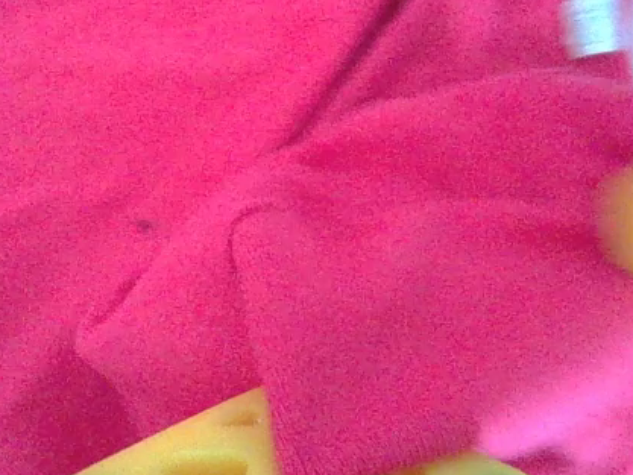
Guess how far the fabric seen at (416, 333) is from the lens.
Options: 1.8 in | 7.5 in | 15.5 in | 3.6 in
3.6 in
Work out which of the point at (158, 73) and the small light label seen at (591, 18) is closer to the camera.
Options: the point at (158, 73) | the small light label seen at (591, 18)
the point at (158, 73)
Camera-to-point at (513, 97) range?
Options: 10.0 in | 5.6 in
5.6 in
